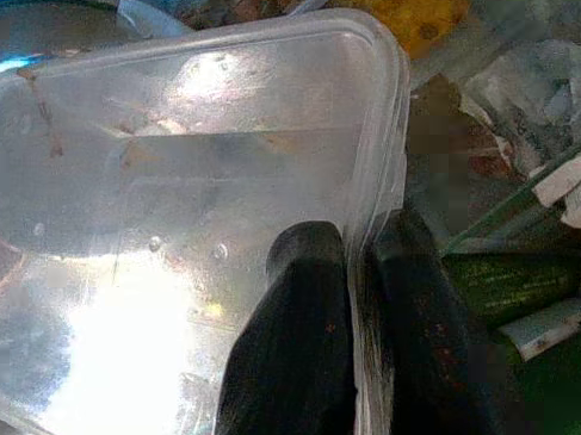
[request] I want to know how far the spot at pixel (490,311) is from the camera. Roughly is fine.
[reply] 11 inches
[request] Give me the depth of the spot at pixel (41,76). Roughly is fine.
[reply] 7 inches
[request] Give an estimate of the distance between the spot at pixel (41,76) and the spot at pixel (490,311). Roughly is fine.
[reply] 10 inches
